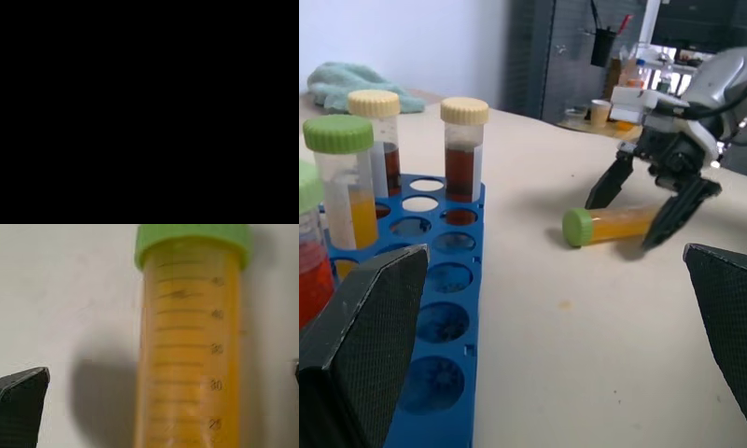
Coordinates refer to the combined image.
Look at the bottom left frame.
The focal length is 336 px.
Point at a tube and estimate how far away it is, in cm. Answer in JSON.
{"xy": [191, 373], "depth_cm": 8.9}
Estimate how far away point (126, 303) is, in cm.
12.3
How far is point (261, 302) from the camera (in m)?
0.111
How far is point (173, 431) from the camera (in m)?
0.087
